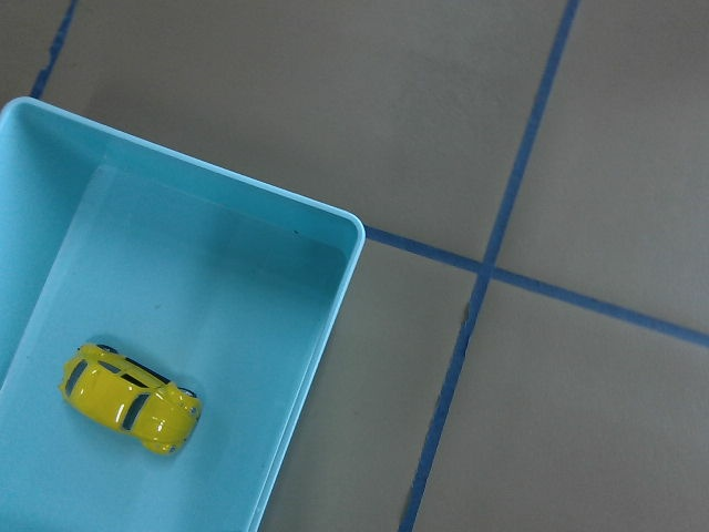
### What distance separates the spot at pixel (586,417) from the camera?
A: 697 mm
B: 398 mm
B

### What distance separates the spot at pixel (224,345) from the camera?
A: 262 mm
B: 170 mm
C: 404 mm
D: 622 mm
C

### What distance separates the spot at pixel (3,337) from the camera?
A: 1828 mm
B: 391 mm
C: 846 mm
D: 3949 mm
B

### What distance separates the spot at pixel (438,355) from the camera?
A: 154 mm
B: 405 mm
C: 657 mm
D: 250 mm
B

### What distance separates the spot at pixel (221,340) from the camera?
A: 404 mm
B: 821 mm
A

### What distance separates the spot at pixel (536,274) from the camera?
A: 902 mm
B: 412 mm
B

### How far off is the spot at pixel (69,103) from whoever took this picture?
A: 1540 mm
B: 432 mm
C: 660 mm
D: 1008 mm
B

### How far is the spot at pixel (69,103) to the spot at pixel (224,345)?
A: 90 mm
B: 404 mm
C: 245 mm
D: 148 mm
C

